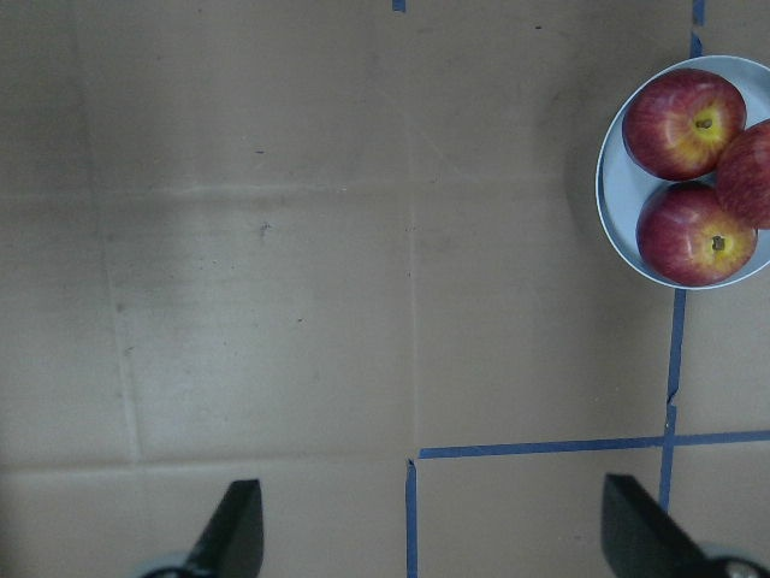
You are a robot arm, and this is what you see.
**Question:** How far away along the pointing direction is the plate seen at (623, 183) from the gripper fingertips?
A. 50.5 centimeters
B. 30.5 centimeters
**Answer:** B

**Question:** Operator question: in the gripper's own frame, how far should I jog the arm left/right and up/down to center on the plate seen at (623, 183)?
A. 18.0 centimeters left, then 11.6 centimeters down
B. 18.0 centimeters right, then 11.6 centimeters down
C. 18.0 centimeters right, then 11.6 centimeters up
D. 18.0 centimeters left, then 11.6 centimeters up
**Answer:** C

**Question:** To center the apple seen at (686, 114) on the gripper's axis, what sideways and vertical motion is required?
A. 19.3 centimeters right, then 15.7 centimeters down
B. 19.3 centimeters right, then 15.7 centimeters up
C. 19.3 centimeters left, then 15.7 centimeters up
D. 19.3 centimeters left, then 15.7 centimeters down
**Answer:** B

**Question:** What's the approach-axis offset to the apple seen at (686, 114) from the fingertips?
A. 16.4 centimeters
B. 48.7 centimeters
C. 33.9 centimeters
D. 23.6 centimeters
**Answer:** D

